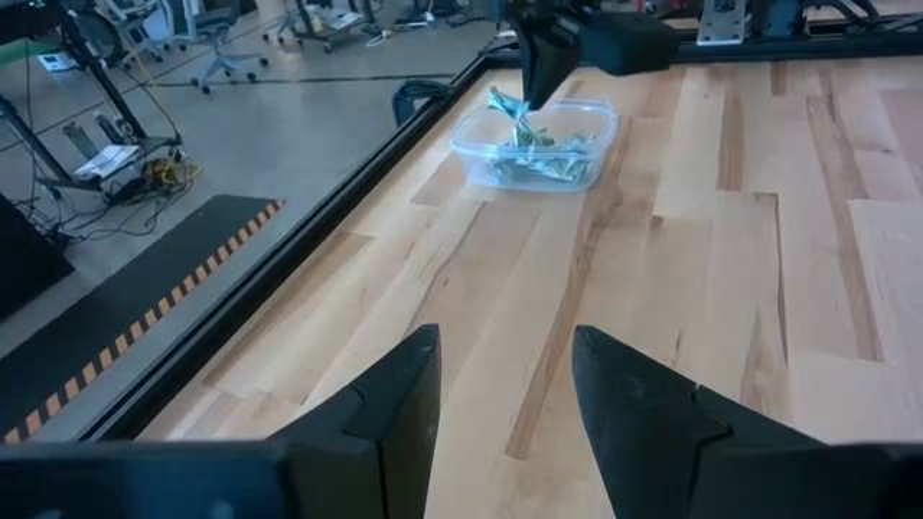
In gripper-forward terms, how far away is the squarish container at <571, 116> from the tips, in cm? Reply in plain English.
The squarish container at <571, 116>: 38.7 centimetres.
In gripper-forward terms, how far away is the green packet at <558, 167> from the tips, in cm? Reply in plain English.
The green packet at <558, 167>: 31.2 centimetres.
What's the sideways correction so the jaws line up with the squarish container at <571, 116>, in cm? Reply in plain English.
My estimate is 9.3 centimetres to the right.
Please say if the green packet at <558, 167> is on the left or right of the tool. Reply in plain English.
Confirmed: right.
